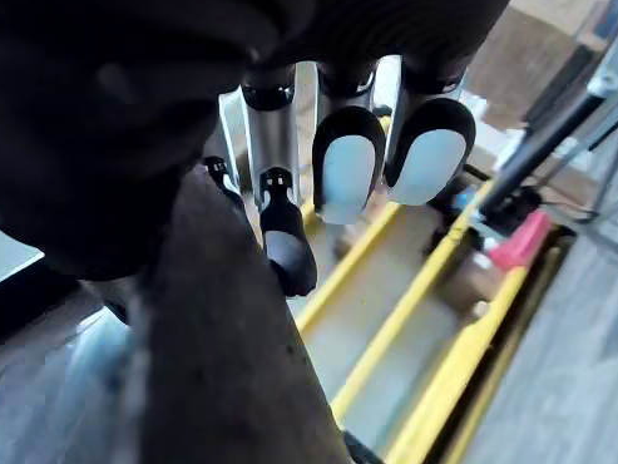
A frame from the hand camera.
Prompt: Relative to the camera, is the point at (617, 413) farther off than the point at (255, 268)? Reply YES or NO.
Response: YES

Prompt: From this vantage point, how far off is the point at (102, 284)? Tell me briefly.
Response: About 8.2 cm.

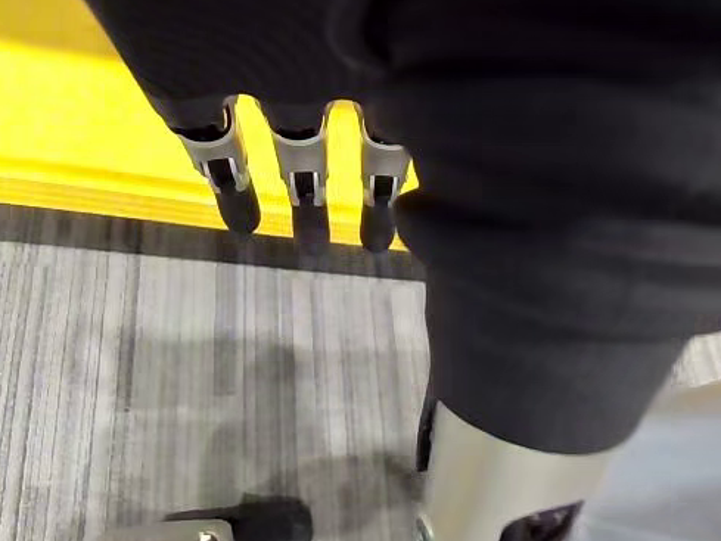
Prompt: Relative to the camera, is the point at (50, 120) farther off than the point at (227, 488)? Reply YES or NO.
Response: NO

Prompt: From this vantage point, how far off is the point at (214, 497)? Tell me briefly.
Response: About 53.3 cm.

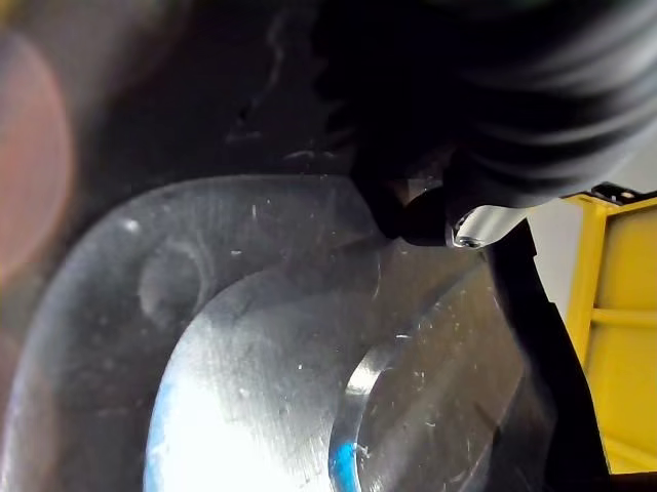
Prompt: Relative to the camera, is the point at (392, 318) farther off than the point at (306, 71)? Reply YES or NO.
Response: YES

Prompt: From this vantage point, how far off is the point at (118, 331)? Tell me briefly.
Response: About 6.5 cm.

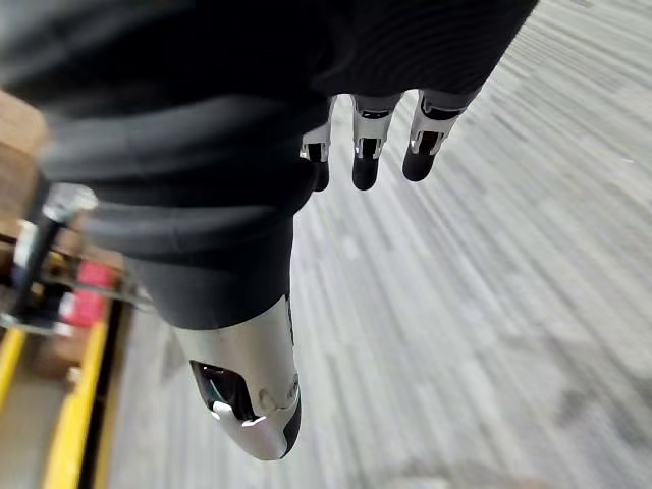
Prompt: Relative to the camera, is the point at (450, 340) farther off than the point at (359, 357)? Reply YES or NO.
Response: NO

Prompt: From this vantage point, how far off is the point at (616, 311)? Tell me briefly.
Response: About 47.8 cm.

